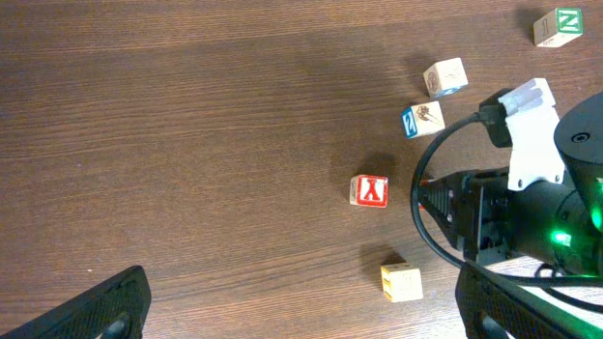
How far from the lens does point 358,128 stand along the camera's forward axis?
349mm

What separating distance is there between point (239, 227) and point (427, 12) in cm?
33.0

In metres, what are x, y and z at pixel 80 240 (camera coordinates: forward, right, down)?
(0.319, -0.225, 0.073)

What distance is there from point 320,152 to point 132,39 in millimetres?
240

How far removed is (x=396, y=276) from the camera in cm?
30.4

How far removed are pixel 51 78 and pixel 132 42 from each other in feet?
0.30

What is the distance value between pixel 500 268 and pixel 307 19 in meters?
0.35

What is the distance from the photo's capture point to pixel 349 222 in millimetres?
338

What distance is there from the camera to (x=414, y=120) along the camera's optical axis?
323 millimetres

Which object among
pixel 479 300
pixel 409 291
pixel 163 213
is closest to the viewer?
pixel 479 300

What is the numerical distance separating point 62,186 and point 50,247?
0.203 feet

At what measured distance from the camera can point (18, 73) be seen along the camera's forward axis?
33.3cm

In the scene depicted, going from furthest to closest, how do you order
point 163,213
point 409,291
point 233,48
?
point 233,48 > point 163,213 > point 409,291

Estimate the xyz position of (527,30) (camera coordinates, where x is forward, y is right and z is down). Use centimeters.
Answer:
(37.4, 27.4, -16.9)

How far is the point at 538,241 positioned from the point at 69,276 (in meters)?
0.41

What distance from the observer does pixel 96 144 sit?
0.33m

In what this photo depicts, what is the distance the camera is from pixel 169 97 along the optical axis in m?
0.34

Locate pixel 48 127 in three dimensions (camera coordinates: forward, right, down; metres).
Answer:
(0.329, -0.265, -0.044)

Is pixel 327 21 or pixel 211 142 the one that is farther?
pixel 327 21

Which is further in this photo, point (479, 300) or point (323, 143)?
point (323, 143)

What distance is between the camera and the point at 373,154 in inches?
13.65

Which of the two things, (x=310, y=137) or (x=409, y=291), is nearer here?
(x=409, y=291)

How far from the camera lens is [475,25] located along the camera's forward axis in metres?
0.37
